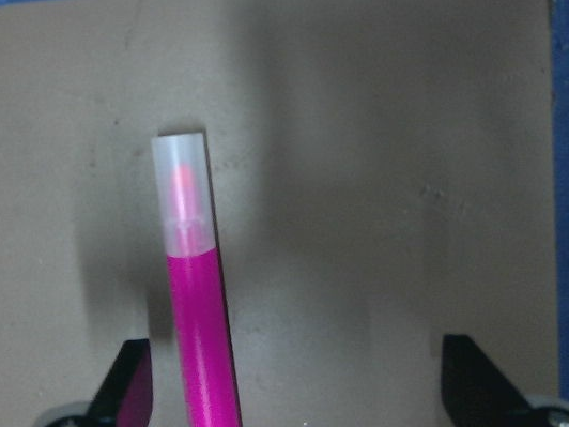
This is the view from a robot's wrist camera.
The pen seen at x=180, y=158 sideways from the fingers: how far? 0.035 m left
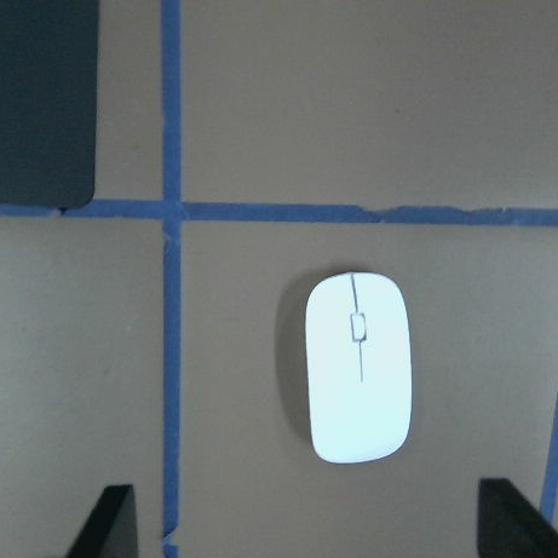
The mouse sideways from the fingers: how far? 0.040 m right
